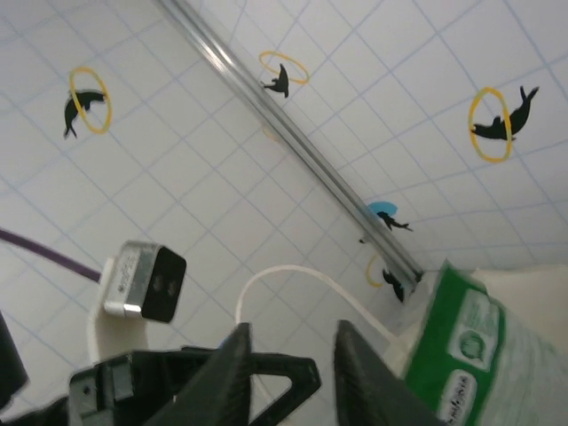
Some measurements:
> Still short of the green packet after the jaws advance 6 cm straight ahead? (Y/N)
Y
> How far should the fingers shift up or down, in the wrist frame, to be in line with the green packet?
Should be 12 cm down.
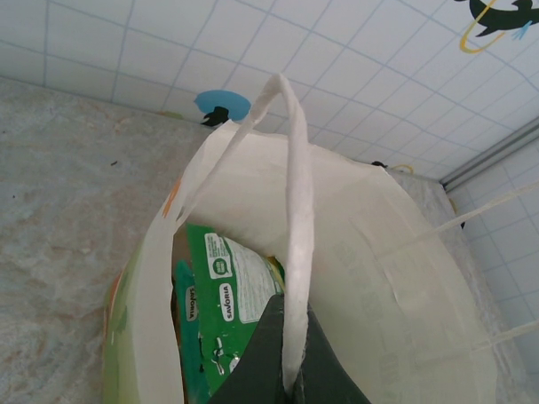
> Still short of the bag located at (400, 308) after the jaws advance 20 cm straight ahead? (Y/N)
N
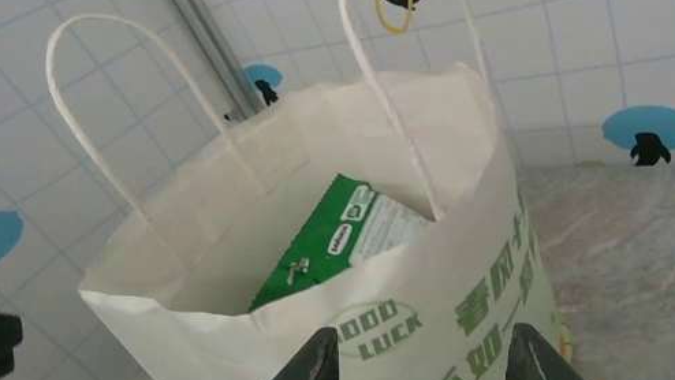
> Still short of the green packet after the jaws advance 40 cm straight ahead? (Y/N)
N
